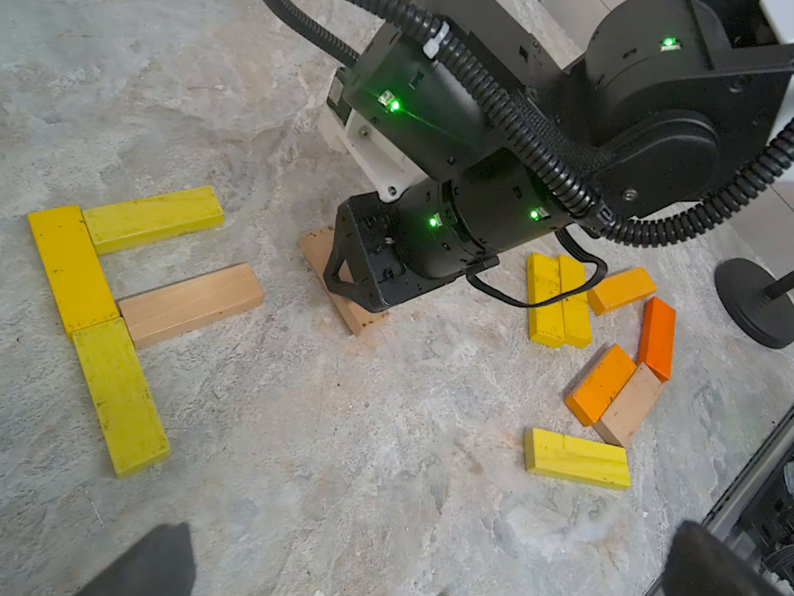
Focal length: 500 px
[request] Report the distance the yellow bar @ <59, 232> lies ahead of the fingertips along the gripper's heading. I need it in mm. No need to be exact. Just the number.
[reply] 231
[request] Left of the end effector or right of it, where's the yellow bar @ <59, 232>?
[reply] left
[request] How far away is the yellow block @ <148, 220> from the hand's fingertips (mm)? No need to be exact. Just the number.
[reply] 330
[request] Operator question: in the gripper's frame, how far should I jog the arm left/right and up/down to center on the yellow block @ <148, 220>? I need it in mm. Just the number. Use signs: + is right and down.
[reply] (-197, 49)
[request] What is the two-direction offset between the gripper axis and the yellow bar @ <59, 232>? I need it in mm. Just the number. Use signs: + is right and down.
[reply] (-238, 44)
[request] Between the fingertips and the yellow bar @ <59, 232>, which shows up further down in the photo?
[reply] the fingertips
